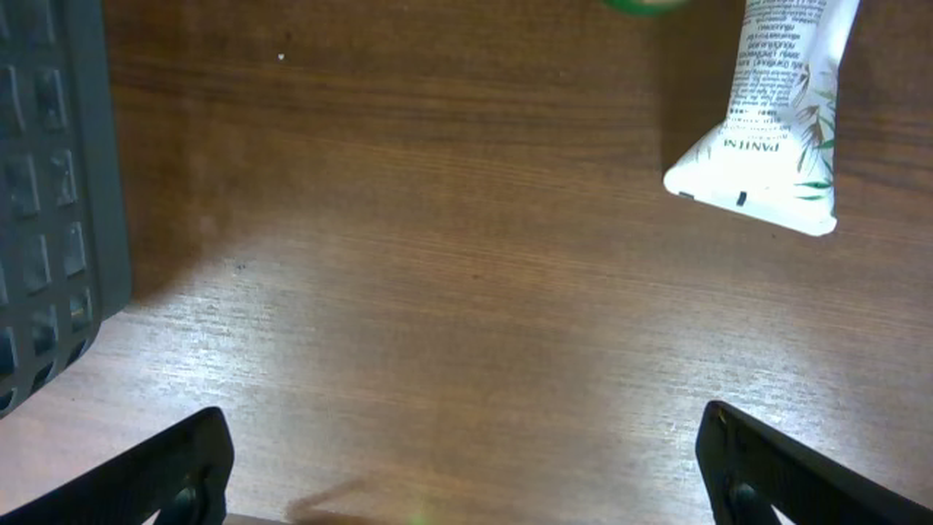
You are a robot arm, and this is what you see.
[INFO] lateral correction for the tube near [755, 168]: right
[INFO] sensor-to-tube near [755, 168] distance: 20.5 cm
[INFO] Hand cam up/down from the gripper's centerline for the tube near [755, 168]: up
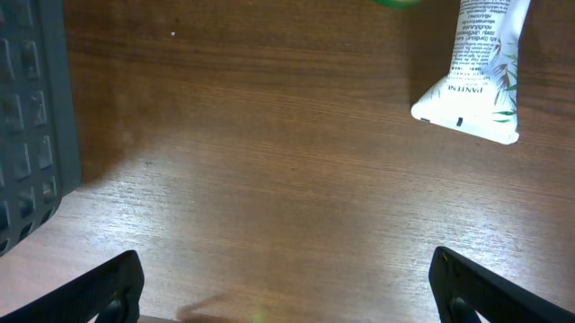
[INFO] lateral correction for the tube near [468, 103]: right
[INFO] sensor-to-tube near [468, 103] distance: 20.3 cm
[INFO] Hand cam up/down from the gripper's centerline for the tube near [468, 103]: up
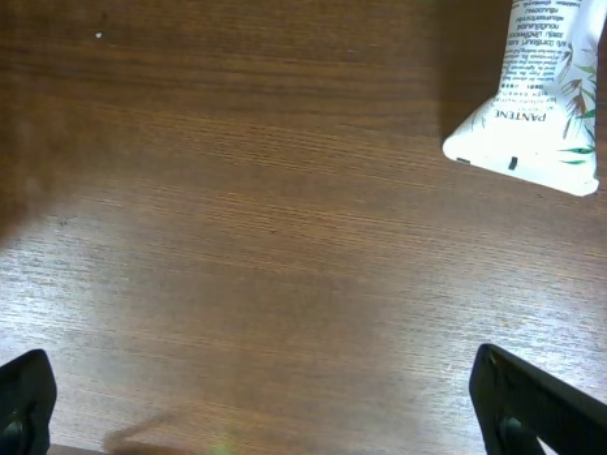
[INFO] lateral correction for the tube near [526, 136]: right
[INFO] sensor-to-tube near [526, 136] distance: 20.4 cm
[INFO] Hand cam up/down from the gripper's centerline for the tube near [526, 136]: up
